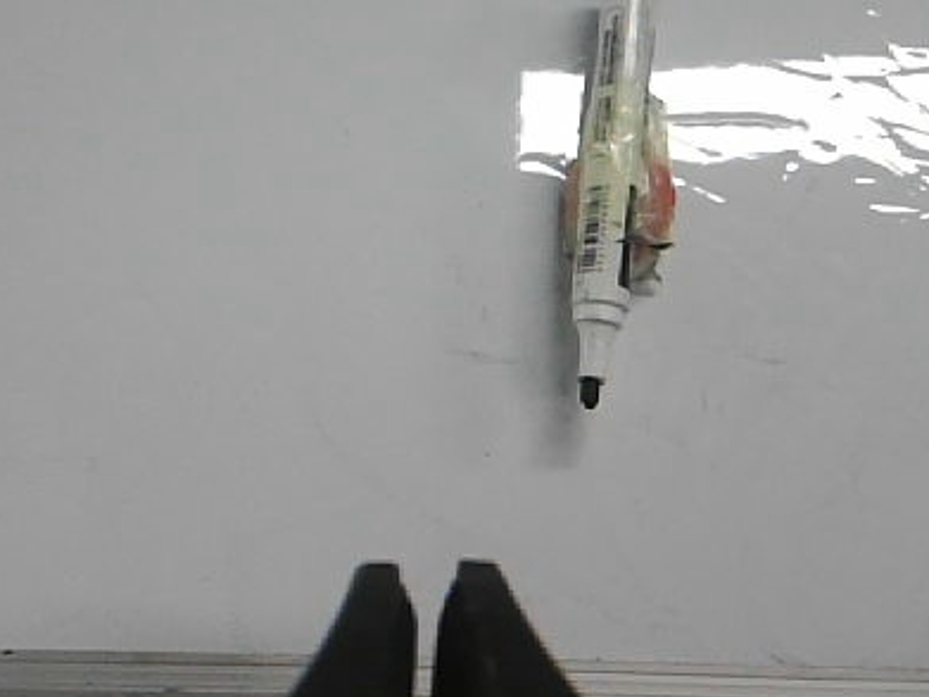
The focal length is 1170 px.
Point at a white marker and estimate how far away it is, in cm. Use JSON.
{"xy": [611, 134], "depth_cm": 30.4}
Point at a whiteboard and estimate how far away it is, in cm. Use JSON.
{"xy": [117, 134], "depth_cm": 33.4}
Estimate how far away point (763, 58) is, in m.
0.34
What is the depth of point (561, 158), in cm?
33.0
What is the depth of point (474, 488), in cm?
30.0
